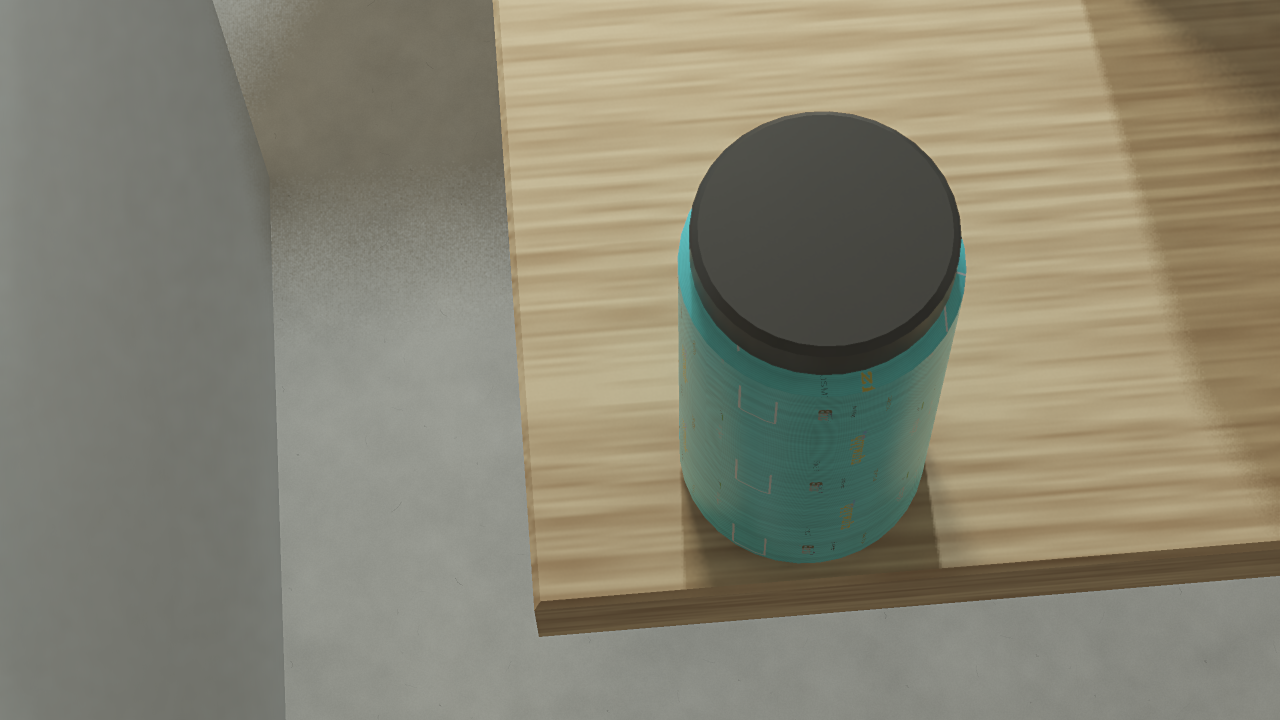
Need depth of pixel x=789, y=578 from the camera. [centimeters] 76.9 cm
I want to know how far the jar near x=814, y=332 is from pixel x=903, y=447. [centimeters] 8.2 cm
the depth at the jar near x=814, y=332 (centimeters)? 63.2 cm
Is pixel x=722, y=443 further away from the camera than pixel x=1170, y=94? No
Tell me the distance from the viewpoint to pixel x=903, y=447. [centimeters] 70.4 cm
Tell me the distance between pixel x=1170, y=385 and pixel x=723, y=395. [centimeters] 17.9 cm
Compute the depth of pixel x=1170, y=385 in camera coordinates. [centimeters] 79.0 cm
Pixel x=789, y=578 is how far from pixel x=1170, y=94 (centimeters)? 19.7 cm
